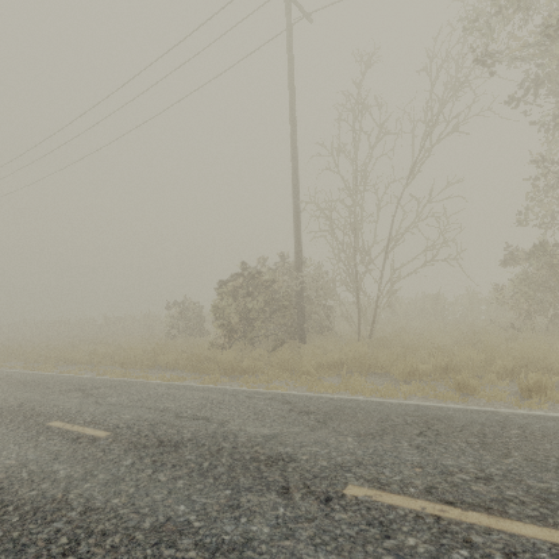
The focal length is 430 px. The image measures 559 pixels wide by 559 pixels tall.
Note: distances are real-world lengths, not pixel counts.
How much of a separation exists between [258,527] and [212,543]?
38 cm

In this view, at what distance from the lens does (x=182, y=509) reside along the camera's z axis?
3.36 m

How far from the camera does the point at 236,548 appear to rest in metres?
2.79

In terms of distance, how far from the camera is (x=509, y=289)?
14500 millimetres

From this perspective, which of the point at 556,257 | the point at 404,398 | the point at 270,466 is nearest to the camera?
the point at 270,466

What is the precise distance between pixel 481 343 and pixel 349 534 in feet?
37.4

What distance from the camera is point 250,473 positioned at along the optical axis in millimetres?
4063

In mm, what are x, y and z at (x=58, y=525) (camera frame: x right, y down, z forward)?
(-1824, 2043, 3148)

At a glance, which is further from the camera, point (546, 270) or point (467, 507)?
point (546, 270)

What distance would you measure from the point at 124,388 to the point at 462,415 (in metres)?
6.74

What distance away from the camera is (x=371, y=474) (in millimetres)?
3973

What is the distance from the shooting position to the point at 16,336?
3335 cm

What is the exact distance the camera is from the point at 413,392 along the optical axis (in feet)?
26.7

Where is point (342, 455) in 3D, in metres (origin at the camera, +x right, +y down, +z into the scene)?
(0.65, 1.88, 4.48)

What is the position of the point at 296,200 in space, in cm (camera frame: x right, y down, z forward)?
(47, -255, 1526)

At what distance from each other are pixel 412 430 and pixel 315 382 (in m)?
4.14

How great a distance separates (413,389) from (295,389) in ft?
7.77

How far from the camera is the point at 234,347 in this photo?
14.2 metres

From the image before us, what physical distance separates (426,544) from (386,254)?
1186cm

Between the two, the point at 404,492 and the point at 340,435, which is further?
the point at 340,435

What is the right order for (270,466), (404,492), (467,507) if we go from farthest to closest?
(270,466) > (404,492) > (467,507)

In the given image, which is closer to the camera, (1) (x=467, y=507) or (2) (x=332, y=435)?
(1) (x=467, y=507)

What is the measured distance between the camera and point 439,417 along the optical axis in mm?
5922
